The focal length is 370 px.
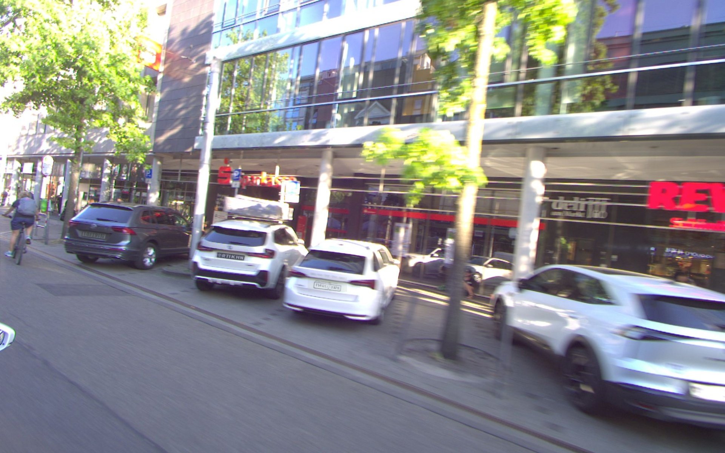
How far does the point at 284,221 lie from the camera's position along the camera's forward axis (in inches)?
378

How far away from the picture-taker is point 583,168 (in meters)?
9.75

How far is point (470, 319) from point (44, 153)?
29.8m

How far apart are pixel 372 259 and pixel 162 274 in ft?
19.7

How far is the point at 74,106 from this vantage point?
12.9 metres

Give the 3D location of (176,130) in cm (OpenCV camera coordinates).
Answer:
(-832, -453, 1650)

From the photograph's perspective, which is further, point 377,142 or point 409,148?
point 409,148

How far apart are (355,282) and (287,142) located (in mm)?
7779

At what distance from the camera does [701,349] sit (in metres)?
3.48

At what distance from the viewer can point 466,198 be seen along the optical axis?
5491 mm

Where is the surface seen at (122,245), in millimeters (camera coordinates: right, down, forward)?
(-5895, 205, 9085)

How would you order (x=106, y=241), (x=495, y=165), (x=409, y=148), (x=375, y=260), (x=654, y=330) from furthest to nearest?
(x=495, y=165)
(x=106, y=241)
(x=375, y=260)
(x=409, y=148)
(x=654, y=330)

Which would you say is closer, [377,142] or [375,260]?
[377,142]

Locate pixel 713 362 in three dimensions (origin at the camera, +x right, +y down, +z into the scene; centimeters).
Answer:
(329, 114, 351)

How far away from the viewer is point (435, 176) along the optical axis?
585cm

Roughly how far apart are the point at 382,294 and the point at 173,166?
18.5m

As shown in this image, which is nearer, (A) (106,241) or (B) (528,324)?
(B) (528,324)

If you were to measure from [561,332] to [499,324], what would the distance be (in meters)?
2.25

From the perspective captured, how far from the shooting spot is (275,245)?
802cm

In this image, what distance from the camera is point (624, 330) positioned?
3.88m

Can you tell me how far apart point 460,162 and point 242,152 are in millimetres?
11685

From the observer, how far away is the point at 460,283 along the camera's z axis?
5.52m

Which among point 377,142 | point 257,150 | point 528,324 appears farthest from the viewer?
point 257,150
